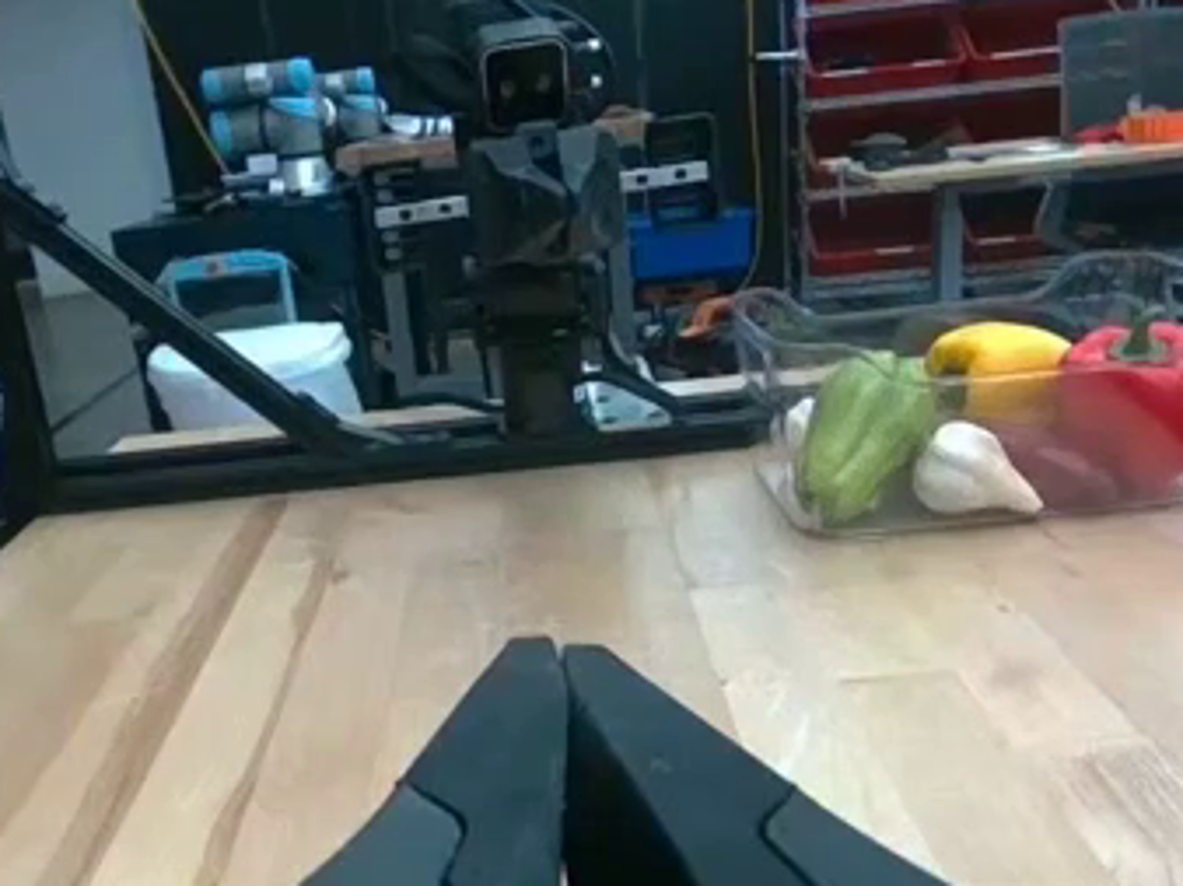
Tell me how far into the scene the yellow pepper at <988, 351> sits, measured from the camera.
Around 64.7 cm.

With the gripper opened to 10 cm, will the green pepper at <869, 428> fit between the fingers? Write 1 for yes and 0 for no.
1

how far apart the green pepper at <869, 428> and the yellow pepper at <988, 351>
Around 11.3 cm.

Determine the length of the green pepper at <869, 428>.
Around 9.2 cm.

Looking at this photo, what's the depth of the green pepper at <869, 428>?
Around 59.3 cm.

